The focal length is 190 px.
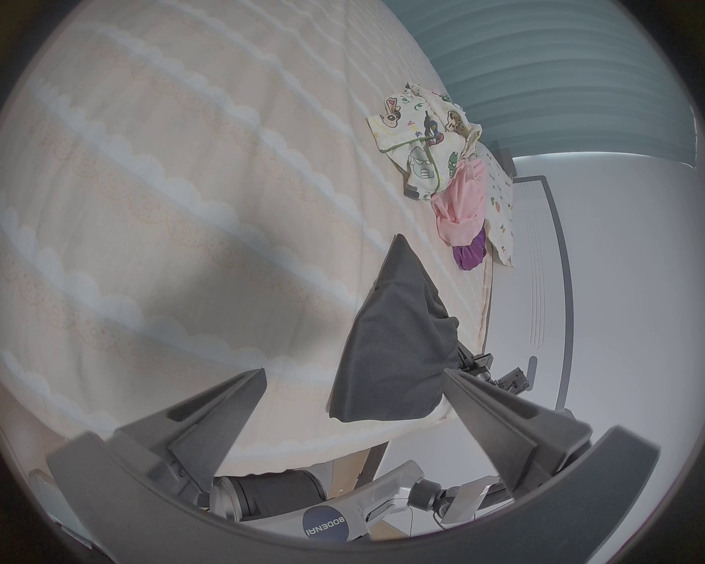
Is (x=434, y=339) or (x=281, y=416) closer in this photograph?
(x=281, y=416)

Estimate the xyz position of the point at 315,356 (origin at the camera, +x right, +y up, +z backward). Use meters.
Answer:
(-0.031, -0.064, -0.158)

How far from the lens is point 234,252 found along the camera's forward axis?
11.2 centimetres

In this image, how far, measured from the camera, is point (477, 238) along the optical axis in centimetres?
43.3

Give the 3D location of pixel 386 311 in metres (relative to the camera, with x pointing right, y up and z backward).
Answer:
(0.038, -0.031, -0.206)

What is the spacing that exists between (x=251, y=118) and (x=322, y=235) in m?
0.114

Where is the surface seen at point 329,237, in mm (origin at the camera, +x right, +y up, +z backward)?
(-20, 40, -167)

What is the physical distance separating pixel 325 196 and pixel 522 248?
3.872ft

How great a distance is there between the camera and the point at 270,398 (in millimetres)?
126

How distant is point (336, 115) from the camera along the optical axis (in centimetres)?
16.5

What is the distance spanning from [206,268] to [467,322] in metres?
0.697

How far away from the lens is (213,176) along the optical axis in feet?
0.319

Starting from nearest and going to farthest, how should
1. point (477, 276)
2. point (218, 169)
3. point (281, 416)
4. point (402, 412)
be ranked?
point (218, 169) < point (281, 416) < point (402, 412) < point (477, 276)

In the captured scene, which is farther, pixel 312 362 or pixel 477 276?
pixel 477 276

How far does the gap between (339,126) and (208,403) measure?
9.72 inches

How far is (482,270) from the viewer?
2.596ft

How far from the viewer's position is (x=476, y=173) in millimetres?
324

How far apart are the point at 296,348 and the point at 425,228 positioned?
28.1 centimetres

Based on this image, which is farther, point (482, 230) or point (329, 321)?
point (482, 230)

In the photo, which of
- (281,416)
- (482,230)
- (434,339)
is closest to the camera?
(281,416)

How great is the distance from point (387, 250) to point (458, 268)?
1.133 ft

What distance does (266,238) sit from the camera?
128 mm

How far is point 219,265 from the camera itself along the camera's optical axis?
0.105 metres
